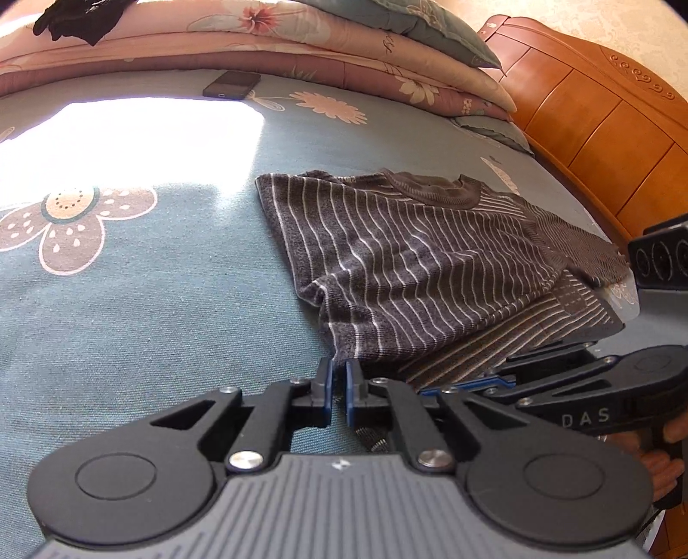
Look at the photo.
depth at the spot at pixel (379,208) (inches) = 12.9
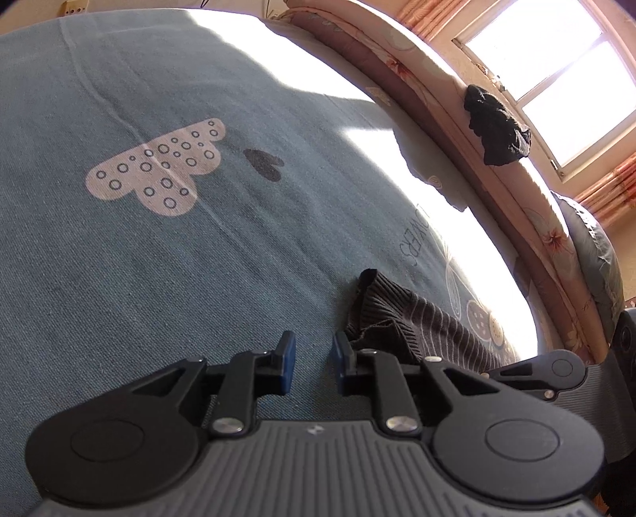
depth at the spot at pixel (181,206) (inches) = 7.1
